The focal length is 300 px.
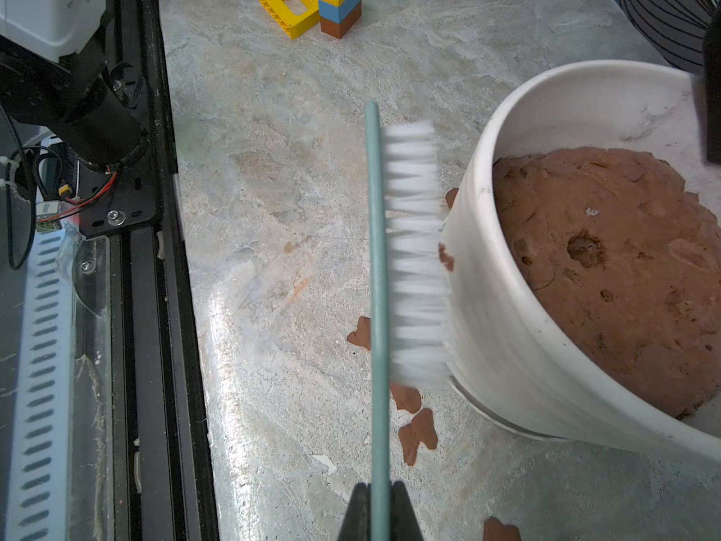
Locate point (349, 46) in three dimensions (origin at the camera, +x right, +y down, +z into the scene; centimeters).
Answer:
(-1.3, -26.7, 38.7)

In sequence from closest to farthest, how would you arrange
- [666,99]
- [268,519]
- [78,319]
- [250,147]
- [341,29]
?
[666,99], [268,519], [78,319], [250,147], [341,29]

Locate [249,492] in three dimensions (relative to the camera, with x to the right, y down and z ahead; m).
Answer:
(-0.088, 0.164, 0.245)

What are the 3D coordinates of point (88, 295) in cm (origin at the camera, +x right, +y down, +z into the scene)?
(-24.6, 2.1, 28.4)

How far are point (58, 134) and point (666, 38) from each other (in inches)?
28.07

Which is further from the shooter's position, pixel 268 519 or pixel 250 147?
pixel 250 147

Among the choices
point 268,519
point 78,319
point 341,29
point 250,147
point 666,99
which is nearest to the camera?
point 666,99

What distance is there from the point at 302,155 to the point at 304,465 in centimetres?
28.1

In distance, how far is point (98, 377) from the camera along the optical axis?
26.5 cm

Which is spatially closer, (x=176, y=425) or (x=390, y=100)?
(x=176, y=425)

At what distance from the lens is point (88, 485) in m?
0.243

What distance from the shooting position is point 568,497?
24.3cm

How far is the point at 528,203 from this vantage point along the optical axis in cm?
17.0

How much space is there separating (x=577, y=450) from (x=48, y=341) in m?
0.461

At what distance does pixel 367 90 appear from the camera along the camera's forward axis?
367 mm

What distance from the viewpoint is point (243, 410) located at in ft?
0.853

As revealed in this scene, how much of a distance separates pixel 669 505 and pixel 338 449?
27.8cm

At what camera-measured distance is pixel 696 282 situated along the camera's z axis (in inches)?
5.98

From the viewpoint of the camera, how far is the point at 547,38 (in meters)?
0.381

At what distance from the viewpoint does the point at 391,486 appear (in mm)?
82

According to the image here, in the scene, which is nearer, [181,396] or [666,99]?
[666,99]

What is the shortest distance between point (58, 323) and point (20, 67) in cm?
18.5

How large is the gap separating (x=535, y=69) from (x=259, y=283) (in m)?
0.410
